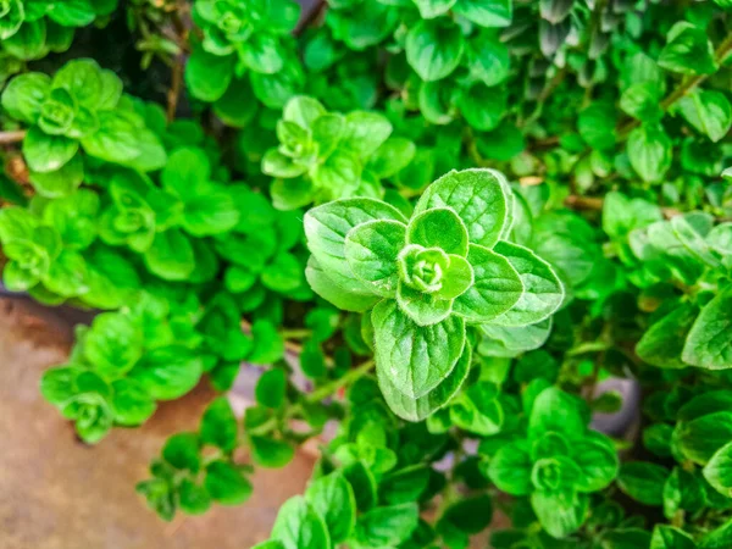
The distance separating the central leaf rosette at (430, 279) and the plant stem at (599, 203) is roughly 11 centimeters.
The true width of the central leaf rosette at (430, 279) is 4 centimeters.
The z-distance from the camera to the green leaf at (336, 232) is 15 centimeters.
